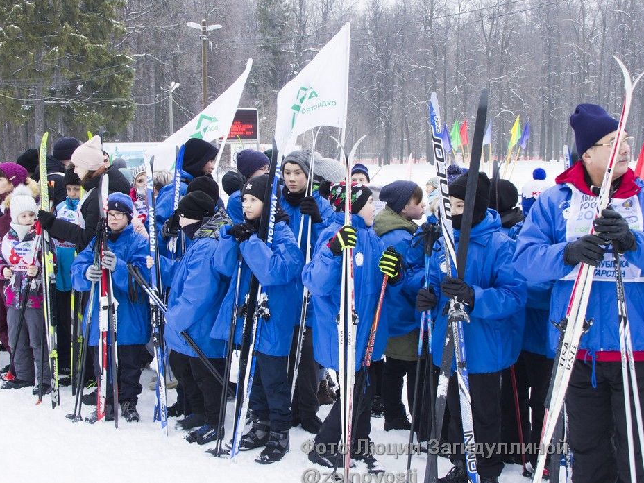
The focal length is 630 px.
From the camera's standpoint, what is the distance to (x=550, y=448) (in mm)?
3411

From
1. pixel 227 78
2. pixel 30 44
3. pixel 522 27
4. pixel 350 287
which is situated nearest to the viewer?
pixel 350 287

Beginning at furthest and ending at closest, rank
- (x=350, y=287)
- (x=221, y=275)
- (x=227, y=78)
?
(x=227, y=78)
(x=221, y=275)
(x=350, y=287)

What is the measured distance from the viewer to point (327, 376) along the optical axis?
532 centimetres

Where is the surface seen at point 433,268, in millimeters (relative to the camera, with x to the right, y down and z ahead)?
(641, 158, 3643)

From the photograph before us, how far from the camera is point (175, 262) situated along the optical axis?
5.06 meters

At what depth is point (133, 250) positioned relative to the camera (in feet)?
15.6

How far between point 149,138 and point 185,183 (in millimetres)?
36079

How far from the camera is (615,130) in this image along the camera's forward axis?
2852 mm

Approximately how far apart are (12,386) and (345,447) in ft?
10.8

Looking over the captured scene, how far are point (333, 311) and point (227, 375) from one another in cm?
85

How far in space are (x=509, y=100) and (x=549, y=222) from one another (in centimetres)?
4981

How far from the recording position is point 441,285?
124 inches

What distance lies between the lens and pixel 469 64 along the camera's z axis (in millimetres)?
51475

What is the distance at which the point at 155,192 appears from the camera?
5294 millimetres

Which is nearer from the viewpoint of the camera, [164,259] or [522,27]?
[164,259]

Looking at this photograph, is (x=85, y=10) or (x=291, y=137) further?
(x=85, y=10)

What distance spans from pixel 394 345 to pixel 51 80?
25622mm

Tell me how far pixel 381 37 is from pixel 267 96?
1148cm

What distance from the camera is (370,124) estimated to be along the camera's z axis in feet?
170

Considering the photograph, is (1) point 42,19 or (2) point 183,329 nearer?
(2) point 183,329

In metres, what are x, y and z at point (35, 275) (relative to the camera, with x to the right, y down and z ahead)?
(-2.33, 0.27, 5.07)

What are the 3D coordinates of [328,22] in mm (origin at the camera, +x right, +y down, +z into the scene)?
(556, -18753, 54300)
